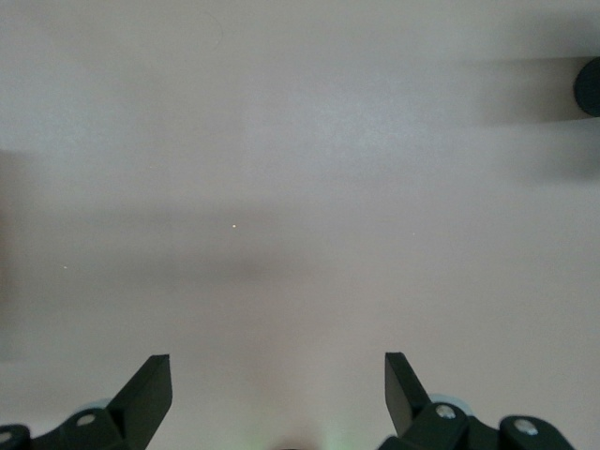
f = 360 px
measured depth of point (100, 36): 57.8 cm
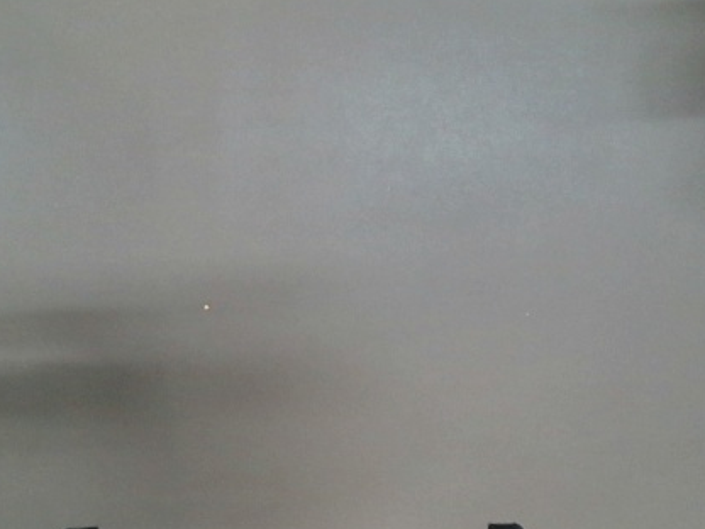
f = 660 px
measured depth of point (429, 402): 64.9 cm
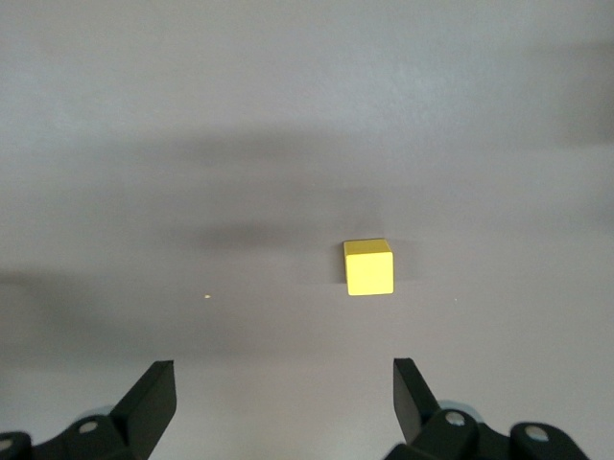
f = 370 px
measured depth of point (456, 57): 38.1 cm
